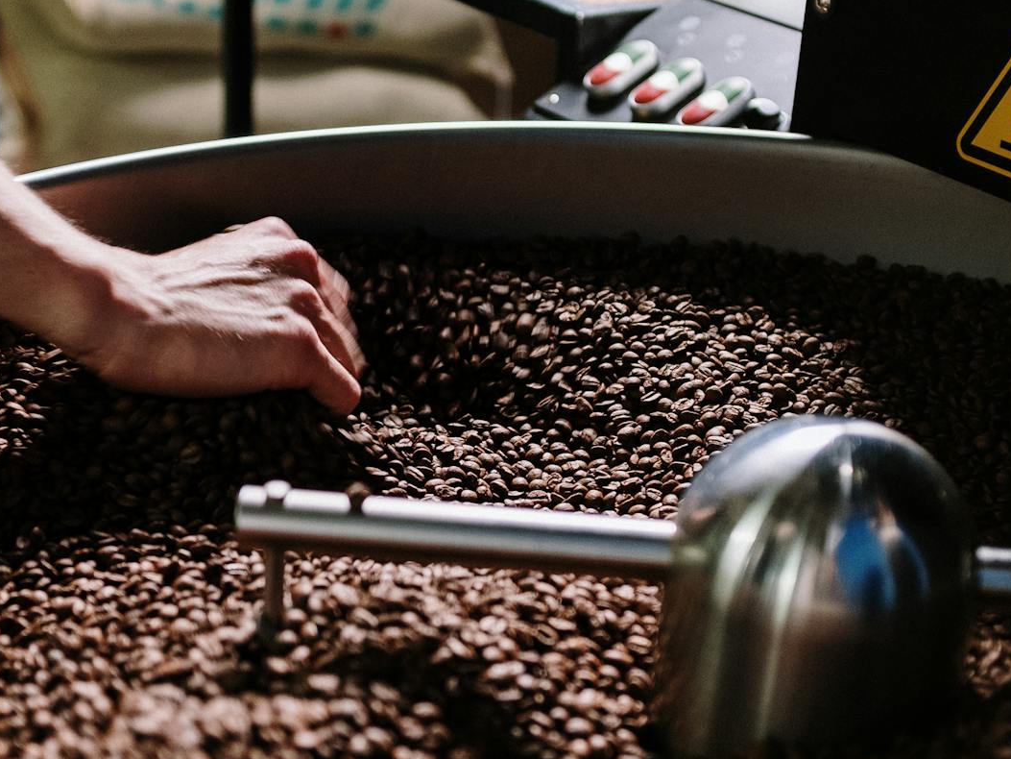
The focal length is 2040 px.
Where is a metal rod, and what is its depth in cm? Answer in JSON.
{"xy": [453, 531], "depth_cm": 74.5}
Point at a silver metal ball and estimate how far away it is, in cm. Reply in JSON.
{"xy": [812, 590], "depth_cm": 71.1}
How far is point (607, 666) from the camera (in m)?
0.82
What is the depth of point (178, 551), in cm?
88.2
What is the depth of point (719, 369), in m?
0.99
